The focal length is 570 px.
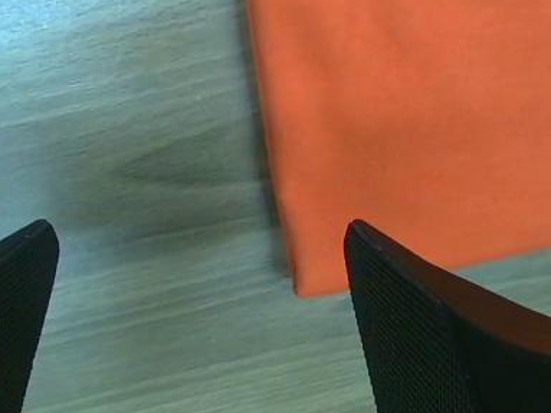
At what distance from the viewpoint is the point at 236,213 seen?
198 millimetres

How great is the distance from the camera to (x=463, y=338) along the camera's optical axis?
83 mm

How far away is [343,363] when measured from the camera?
0.736 ft

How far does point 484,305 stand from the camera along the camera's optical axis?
0.094m

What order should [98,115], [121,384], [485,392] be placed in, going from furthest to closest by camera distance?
[121,384]
[98,115]
[485,392]

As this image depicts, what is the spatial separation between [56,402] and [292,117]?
13.4 cm

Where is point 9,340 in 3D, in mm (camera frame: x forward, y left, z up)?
(115, 56, -28)

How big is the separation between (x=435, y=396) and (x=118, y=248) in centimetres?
12.7

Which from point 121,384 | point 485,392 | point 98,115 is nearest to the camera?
point 485,392

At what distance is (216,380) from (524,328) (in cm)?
15.2

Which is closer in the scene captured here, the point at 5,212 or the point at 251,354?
the point at 5,212

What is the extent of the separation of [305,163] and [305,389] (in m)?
0.092

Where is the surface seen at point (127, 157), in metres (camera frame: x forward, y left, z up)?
(0.184, 0.050, 0.016)

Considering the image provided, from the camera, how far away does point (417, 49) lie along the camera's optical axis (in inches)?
7.36

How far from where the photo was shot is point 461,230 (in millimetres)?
206

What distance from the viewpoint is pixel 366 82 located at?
186 millimetres

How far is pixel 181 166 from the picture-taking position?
18.9 centimetres

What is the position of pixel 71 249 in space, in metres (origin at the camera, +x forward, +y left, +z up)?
(0.189, 0.070, -0.015)

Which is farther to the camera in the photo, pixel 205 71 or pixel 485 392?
pixel 205 71

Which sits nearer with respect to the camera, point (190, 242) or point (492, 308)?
point (492, 308)

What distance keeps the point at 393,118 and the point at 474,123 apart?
0.029 metres

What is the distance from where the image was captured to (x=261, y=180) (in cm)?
19.6

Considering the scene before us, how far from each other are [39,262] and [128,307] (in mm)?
70
